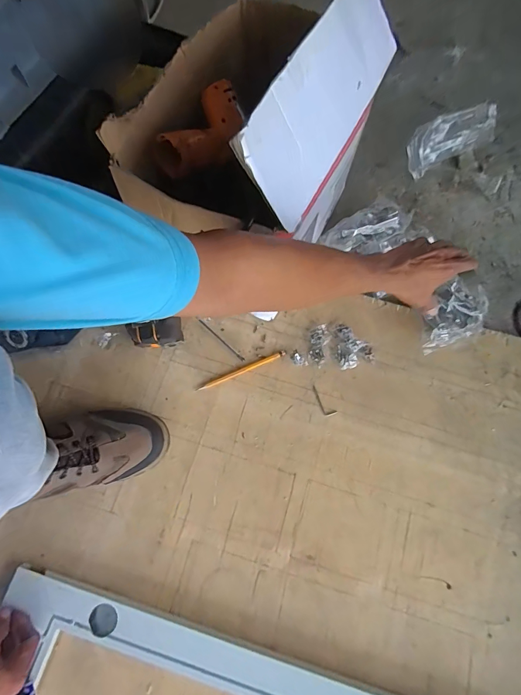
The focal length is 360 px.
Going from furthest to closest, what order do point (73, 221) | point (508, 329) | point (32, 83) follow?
point (508, 329)
point (32, 83)
point (73, 221)

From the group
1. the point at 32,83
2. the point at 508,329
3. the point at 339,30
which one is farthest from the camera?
the point at 508,329

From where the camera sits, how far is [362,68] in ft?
1.28

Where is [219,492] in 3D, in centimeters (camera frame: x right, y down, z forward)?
(-5.7, 20.4, 50.4)

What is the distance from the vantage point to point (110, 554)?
0.48 metres

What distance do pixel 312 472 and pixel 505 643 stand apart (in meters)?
0.31

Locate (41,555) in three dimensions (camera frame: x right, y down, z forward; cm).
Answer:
(-28.9, 27.4, 47.2)

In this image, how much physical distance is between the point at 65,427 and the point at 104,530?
151mm

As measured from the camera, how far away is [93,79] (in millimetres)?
533

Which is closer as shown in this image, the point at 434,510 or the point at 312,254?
the point at 312,254

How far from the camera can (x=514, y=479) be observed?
51.7 centimetres

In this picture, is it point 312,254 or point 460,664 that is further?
point 460,664

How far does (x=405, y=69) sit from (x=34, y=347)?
2.952 feet

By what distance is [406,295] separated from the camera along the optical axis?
1.404 feet

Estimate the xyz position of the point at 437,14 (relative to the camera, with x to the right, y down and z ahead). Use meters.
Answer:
(0.414, -0.779, 0.838)

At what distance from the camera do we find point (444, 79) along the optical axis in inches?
29.92

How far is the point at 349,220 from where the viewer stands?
0.59 meters

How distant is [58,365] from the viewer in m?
0.55

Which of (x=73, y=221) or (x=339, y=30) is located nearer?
(x=73, y=221)

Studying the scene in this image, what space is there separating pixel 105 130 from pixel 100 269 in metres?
0.27

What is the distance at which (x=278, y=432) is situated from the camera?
0.53 meters

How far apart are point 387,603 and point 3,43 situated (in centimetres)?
88.1

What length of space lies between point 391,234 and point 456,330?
0.18 meters
